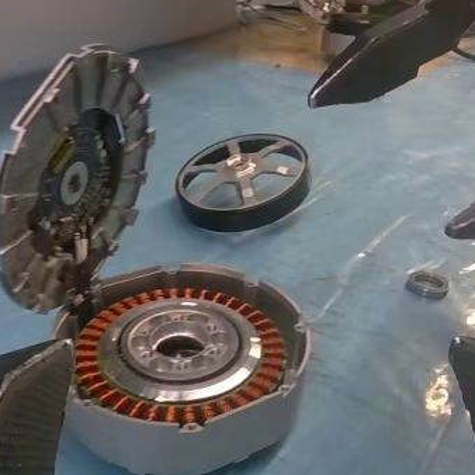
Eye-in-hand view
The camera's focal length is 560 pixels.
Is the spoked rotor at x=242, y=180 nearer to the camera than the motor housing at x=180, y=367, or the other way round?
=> motor housing
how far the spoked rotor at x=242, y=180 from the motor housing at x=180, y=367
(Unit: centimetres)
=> 17.1
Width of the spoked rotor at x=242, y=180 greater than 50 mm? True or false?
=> True
